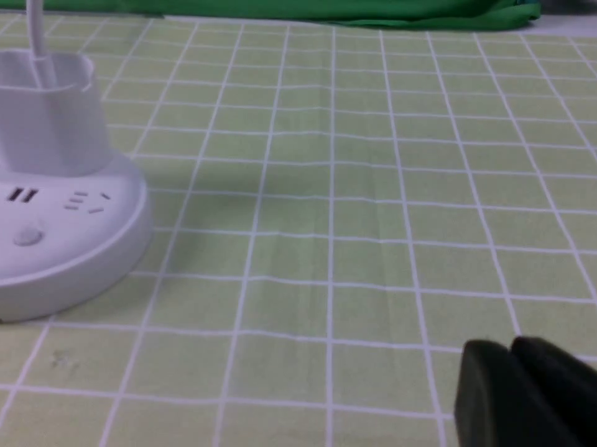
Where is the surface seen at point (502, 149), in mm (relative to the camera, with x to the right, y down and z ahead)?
(156, -56, 433)

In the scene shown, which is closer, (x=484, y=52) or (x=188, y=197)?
(x=188, y=197)

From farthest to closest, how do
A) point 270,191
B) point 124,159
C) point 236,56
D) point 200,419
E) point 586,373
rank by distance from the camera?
point 236,56 > point 270,191 > point 124,159 > point 200,419 > point 586,373

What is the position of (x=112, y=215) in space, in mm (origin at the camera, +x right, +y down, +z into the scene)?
(-103, -5, 313)

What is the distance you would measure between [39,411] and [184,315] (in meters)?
0.08

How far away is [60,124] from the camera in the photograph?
1.037 ft

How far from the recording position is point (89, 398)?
0.851ft

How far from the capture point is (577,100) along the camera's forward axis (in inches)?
19.53

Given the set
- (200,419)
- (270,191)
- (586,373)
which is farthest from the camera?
(270,191)

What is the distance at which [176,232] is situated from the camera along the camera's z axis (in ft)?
1.15

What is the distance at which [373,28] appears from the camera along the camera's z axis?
617mm

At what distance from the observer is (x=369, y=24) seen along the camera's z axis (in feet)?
2.02

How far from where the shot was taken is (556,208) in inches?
14.90

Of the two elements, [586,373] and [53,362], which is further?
[53,362]

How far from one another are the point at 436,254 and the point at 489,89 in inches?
9.31

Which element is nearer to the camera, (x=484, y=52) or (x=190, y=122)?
(x=190, y=122)

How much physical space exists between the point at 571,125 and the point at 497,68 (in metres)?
0.11

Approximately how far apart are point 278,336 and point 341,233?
91 millimetres

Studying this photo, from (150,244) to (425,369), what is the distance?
17.5cm

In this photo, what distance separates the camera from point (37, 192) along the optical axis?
0.33 meters

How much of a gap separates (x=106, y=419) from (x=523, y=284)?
0.23m

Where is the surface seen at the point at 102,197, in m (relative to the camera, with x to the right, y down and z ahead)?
(-0.112, -0.015, 0.323)

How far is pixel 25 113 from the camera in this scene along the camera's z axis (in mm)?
313
